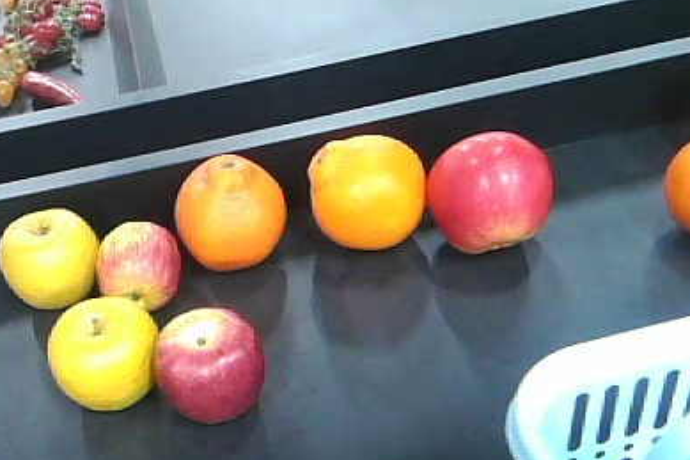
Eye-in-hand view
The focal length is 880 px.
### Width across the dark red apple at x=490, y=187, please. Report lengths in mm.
92 mm

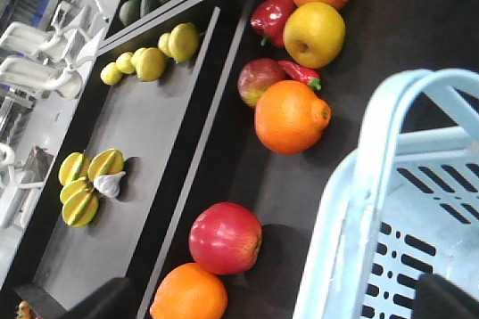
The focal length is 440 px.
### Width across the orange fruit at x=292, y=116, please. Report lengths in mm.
91 mm

